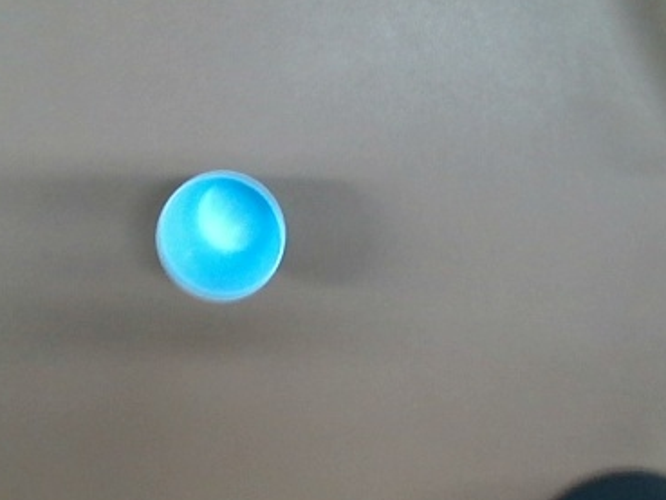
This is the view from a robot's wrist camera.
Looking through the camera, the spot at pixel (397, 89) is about 19.3in away.
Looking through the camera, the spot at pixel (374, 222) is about 20.0in away.
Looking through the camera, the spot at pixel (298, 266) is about 20.3in away.
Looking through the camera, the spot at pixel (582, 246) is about 20.2in away.
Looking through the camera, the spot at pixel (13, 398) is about 20.9in away.
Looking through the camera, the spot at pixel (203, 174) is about 19.7in away.
